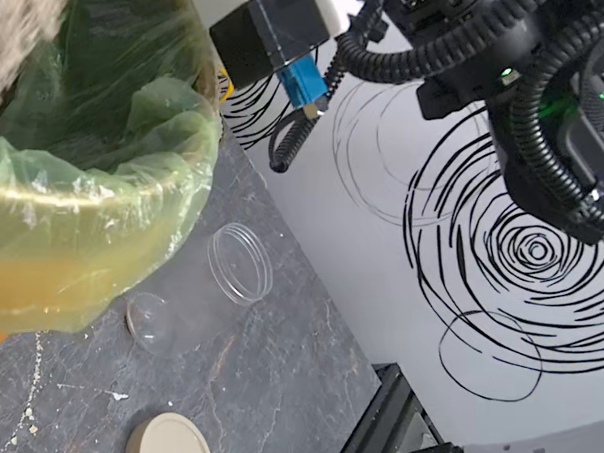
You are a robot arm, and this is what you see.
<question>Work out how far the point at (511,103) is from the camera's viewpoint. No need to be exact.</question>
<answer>Somewhere near 29 centimeters.</answer>
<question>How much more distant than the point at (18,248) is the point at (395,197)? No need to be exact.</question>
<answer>The gap is 67 centimeters.</answer>
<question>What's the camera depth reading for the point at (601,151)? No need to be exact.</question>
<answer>Around 29 centimeters.</answer>
